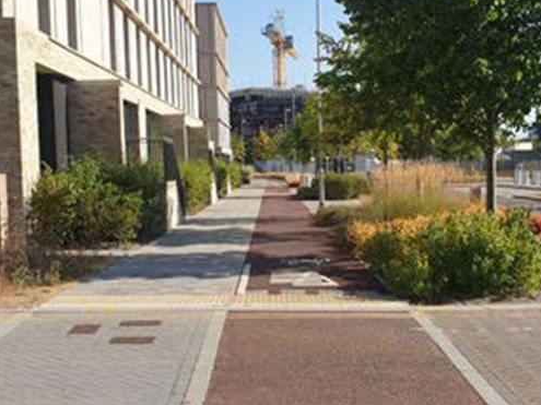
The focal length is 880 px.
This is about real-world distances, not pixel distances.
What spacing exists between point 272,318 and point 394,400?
3.35 m

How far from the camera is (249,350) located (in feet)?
25.4

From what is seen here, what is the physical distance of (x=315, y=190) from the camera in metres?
38.9

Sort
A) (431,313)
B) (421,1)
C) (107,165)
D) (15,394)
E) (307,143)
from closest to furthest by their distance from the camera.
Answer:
(15,394)
(431,313)
(421,1)
(107,165)
(307,143)

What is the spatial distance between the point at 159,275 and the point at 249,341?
4.85m

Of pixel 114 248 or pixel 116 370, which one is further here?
pixel 114 248

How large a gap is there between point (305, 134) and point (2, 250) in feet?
101

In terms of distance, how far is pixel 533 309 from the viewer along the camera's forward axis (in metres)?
9.89

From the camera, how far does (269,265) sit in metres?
13.9

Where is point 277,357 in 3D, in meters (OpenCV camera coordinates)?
(0.06, 1.32, 7.47)

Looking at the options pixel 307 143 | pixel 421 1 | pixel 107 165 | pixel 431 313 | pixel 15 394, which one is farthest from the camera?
pixel 307 143

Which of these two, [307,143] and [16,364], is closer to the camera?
[16,364]

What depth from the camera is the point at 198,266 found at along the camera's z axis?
13.8m

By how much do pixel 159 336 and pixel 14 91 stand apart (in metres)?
8.92

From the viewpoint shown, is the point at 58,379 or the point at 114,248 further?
the point at 114,248

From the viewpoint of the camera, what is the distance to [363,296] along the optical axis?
1079 centimetres

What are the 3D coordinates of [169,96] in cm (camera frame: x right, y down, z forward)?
(-488, -515, 4256)

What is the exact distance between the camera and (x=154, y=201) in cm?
1911

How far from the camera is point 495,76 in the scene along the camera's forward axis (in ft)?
46.1

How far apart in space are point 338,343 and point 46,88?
48.2 feet

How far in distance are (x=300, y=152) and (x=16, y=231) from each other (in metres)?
49.2

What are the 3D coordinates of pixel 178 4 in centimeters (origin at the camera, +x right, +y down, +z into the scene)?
(-502, -1081, 4789)

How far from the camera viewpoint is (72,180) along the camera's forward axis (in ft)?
55.5
